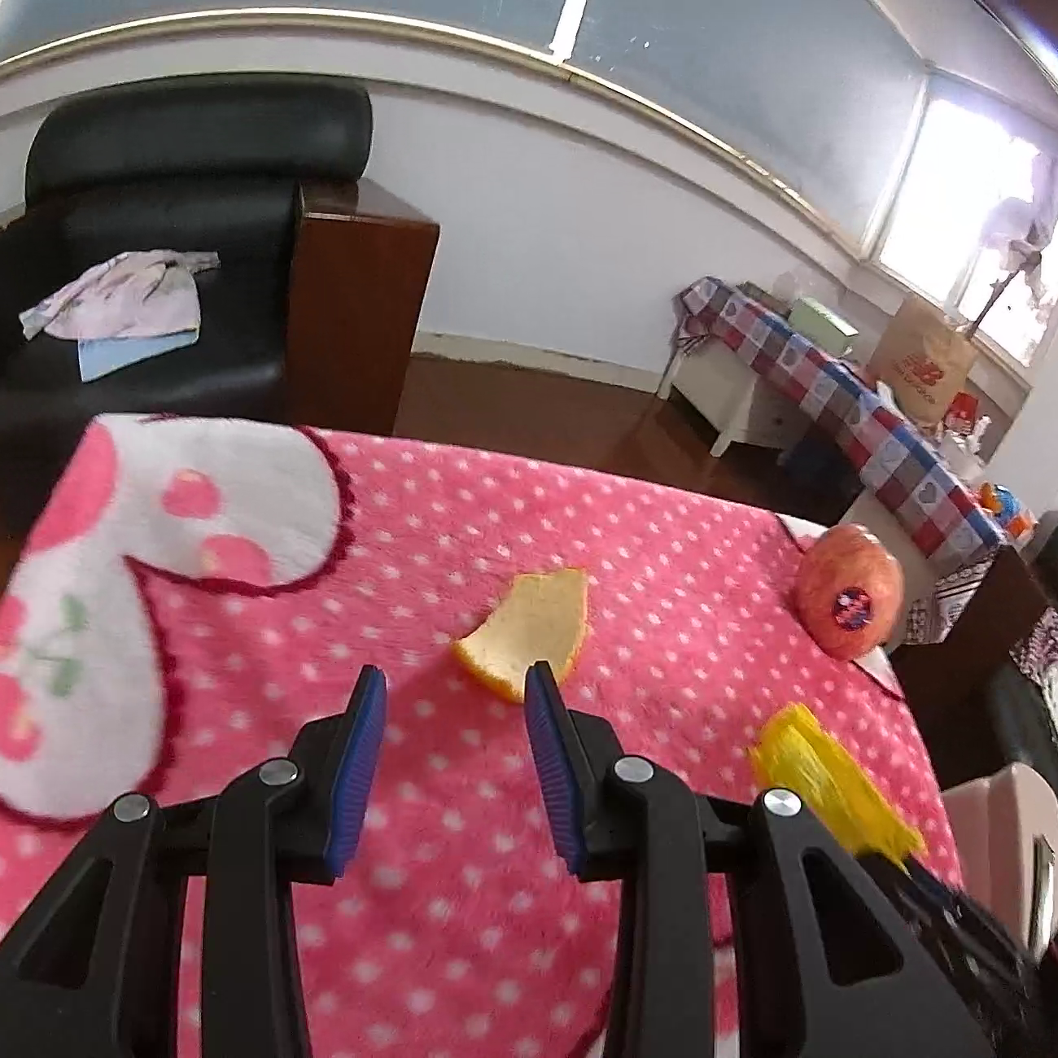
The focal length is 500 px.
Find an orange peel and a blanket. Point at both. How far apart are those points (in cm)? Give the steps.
Orange peel: at (532, 636), depth: about 20.1 cm
Blanket: at (430, 522), depth: about 24.2 cm
Gap in the image plane: about 6.5 cm
Depth gap = 24.2 - 20.1 = 4.1 cm
Straight-line distance = sqrt(gap in the image plane^2 + depth gap^2) = sqrt(6.5^2 + 4.1^2) = 7.7 cm
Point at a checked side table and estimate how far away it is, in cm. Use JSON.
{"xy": [862, 424], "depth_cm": 97.8}
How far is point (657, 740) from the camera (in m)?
0.19
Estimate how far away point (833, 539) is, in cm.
24.7
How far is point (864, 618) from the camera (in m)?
0.22
